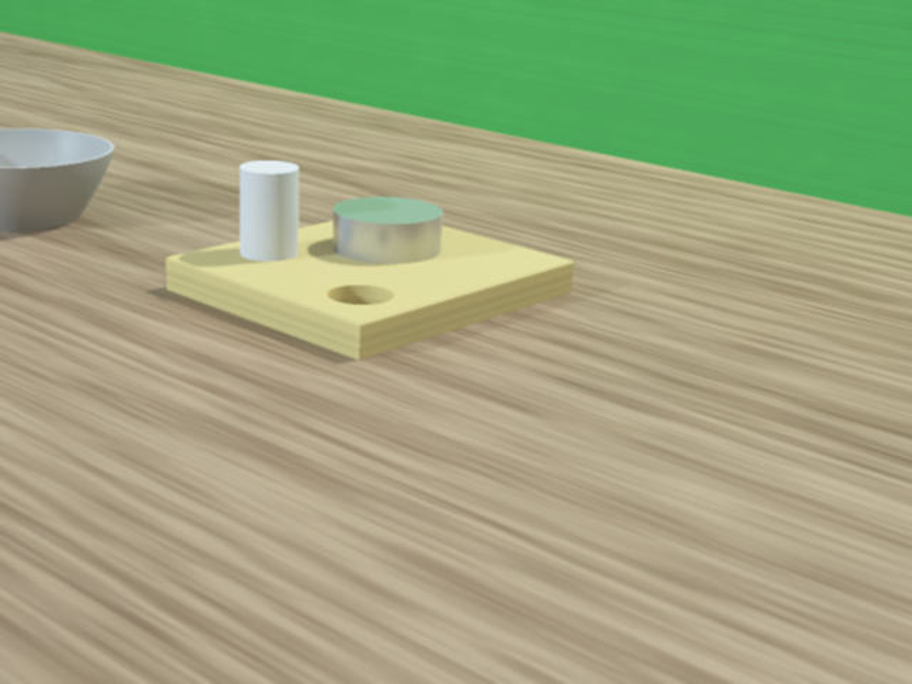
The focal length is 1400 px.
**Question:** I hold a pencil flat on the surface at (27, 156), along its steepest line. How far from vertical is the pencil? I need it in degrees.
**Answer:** 26 degrees

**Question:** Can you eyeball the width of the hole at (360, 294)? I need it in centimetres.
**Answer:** 1.6 cm

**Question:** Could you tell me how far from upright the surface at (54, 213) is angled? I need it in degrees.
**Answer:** 32 degrees

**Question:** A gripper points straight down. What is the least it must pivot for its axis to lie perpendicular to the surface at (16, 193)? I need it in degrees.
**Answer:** 63 degrees

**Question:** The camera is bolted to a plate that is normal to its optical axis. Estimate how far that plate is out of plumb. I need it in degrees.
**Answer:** 19 degrees

